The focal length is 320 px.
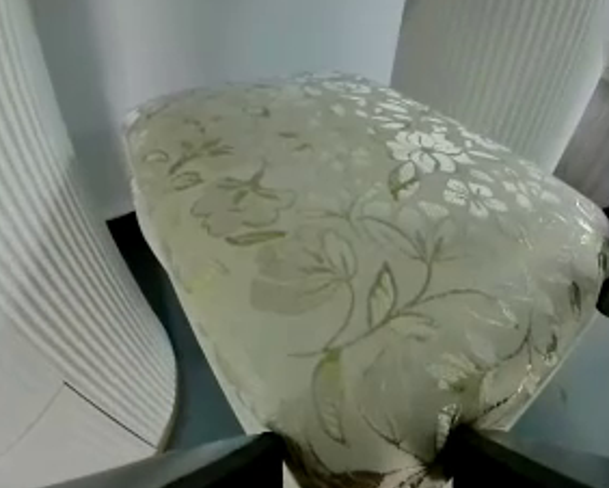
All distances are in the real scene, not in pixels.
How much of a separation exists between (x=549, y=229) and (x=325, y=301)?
10.0 centimetres

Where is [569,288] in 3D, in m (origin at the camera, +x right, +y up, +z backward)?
(0.098, -0.015, -0.096)

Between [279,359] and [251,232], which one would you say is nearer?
[279,359]

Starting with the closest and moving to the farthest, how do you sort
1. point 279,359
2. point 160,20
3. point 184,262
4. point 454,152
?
point 279,359, point 184,262, point 454,152, point 160,20

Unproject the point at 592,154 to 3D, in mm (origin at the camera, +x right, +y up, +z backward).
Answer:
(1095, 380, -956)

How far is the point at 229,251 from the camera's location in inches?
4.42

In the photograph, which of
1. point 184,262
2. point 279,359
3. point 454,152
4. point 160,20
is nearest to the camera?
point 279,359

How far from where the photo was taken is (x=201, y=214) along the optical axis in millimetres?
124

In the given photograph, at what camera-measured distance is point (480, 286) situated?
98mm

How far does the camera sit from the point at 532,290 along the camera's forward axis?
0.313ft

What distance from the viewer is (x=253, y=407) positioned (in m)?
0.085

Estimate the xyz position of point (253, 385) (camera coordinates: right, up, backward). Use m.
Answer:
(-0.015, -0.039, -0.087)

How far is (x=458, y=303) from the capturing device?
0.311ft

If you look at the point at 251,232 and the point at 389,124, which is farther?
the point at 389,124

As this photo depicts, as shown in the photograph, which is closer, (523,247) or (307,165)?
(523,247)

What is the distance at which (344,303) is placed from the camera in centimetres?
9.8

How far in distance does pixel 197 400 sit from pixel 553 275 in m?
0.476

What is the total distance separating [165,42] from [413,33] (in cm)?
51.5

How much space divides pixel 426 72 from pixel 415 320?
0.404 m

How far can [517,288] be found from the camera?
0.096 meters

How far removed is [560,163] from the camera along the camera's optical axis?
1.099 meters

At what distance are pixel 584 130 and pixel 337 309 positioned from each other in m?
1.466

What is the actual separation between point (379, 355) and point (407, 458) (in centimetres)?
2.9
